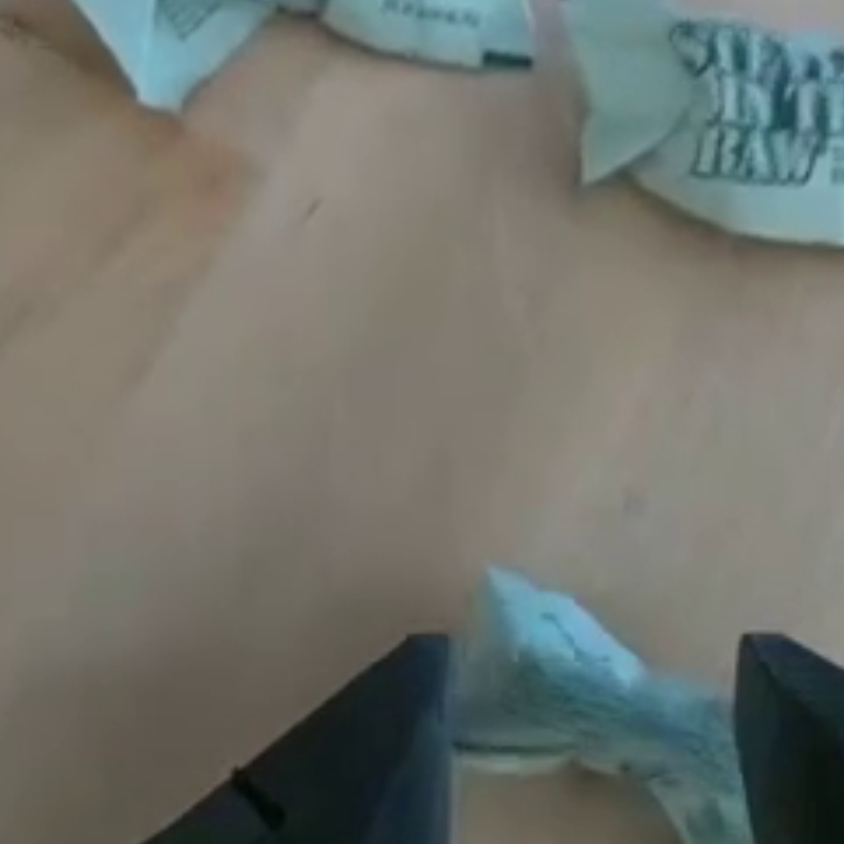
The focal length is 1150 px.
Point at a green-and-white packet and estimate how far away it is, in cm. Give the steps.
Pixel: (740, 110)
Edge pixels: (735, 228), (783, 35)
Size in pixels = √((783 - 735)² + (228 - 35)²) = 199 px
Physical size ≈ 2.3 cm
Depth = focal length · physical size / size in pixels = 1150 · 2.3 / 199 = 13.3 cm
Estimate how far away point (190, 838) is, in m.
0.067
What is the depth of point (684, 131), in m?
0.131
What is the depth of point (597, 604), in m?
0.126
